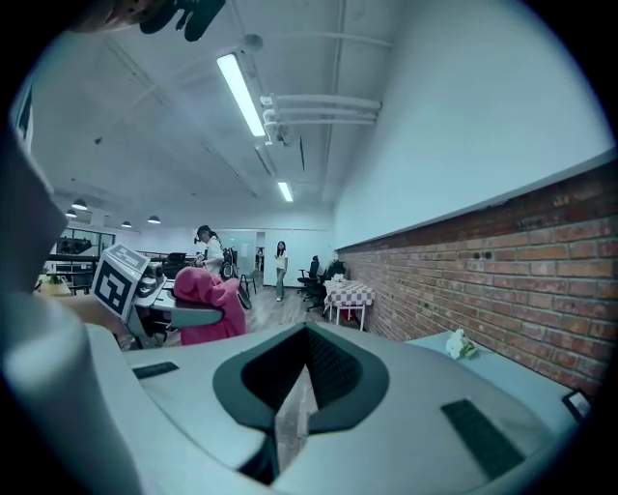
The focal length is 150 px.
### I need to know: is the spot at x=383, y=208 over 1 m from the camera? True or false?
true

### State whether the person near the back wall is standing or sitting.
Standing

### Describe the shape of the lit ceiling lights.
Long, thin rectangles

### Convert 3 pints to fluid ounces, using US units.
Three US pints equal 48 US fluid ounces.

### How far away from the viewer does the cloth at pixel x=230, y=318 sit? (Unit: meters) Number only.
0.20

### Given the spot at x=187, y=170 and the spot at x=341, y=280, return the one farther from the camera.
spot at x=187, y=170

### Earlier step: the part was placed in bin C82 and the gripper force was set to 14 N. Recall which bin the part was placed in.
Bin C82

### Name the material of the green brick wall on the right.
The wall on the right is brick, but it is reddish-brown rather than green.

